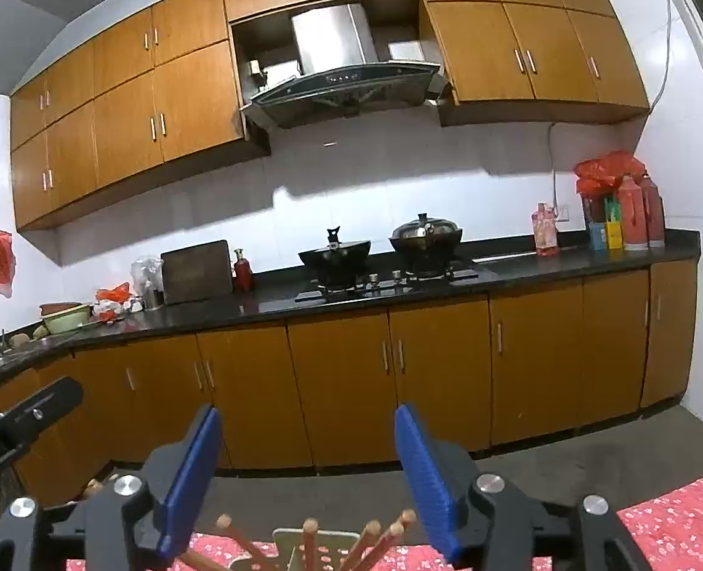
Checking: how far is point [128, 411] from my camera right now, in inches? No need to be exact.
around 59 inches
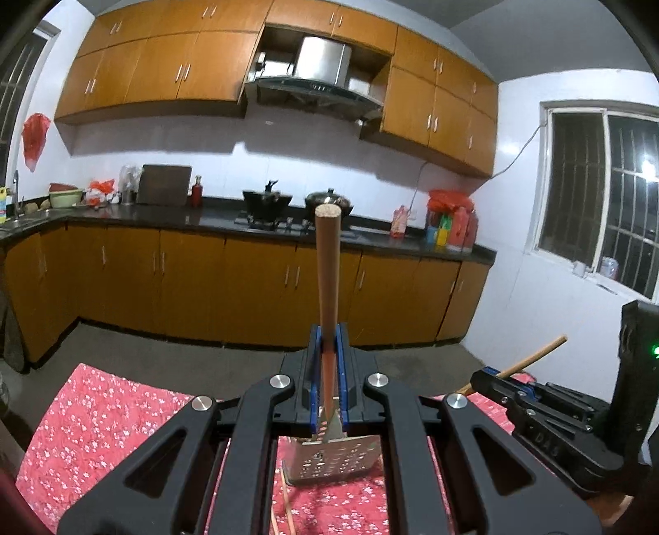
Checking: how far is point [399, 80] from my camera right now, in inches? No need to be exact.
around 53 inches
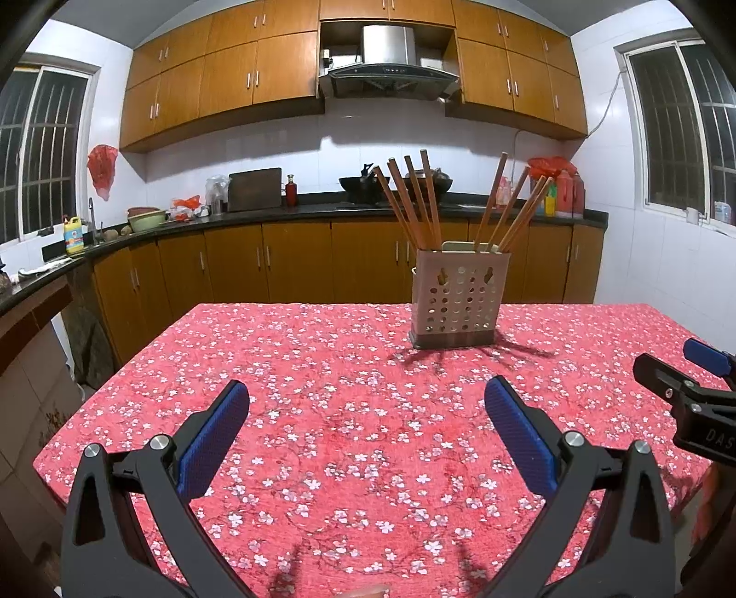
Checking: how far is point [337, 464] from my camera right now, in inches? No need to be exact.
around 8 inches
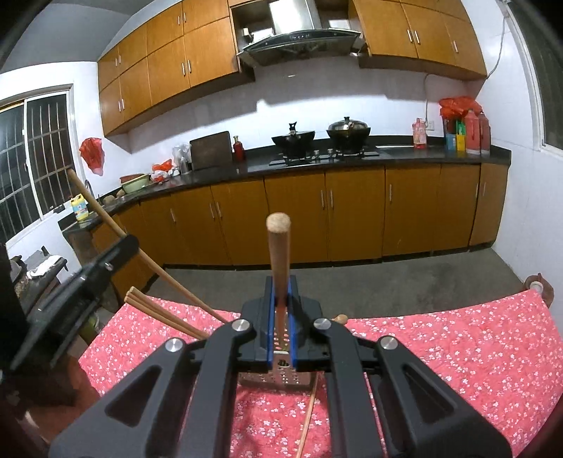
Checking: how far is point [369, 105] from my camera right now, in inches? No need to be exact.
around 57 inches
